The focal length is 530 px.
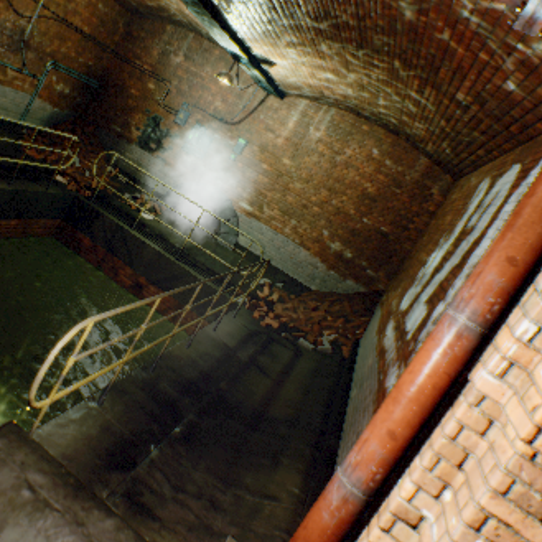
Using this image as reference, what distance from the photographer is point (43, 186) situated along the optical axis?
10726mm

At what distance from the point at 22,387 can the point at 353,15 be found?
1074 centimetres

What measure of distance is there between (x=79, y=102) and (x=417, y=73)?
10.0 m

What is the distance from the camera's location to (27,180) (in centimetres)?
1047

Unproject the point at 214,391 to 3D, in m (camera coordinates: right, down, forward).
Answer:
(-0.75, 1.46, 6.75)

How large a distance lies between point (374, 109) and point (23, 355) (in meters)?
9.78

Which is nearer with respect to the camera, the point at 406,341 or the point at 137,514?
the point at 137,514

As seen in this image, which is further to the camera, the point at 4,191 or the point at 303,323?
the point at 303,323

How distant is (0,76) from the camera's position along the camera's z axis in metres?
10.4

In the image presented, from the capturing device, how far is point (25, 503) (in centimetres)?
341

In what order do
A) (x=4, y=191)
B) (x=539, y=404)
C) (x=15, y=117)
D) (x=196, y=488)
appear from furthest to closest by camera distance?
1. (x=15, y=117)
2. (x=4, y=191)
3. (x=196, y=488)
4. (x=539, y=404)

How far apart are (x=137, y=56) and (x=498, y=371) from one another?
13334 millimetres

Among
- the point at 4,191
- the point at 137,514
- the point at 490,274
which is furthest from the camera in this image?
the point at 4,191

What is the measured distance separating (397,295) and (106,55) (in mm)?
9900

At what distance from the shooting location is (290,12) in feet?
21.7

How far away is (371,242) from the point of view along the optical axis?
12772 mm

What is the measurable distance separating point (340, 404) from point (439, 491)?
4399mm

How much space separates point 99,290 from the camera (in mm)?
11791

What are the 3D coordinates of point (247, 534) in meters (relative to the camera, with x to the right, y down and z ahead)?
(-0.23, 2.03, 4.41)

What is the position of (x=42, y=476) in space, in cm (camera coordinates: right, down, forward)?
(-161, 141, 364)

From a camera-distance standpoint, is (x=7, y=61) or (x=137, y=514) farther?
(x=7, y=61)

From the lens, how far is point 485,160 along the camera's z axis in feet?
27.6

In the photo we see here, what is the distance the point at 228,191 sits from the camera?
43.6ft
